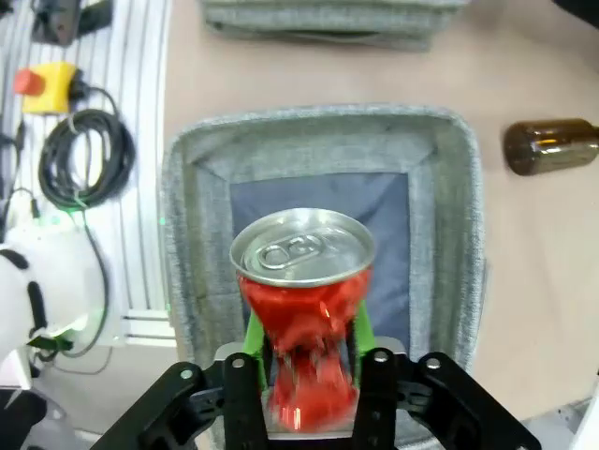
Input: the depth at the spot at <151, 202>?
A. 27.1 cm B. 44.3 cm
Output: B
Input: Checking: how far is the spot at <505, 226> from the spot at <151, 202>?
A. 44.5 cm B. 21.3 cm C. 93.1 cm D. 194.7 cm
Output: A
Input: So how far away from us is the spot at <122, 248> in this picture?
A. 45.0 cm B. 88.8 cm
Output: A
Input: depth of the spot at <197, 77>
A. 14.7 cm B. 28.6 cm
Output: B
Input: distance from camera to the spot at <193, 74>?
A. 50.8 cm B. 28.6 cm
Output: B
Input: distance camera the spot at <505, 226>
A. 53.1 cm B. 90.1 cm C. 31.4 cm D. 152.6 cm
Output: C
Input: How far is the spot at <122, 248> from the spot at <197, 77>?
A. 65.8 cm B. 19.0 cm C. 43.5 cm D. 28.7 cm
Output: D
